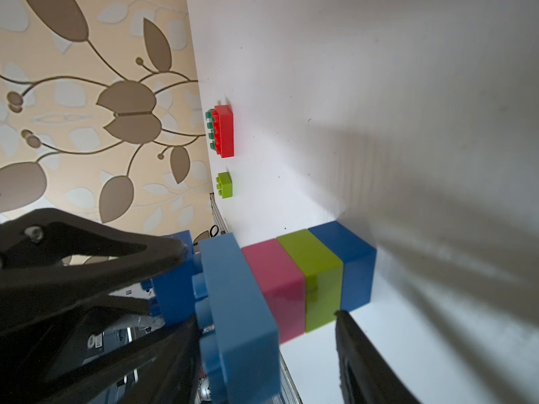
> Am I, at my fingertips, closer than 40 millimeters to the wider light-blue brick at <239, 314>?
Yes.
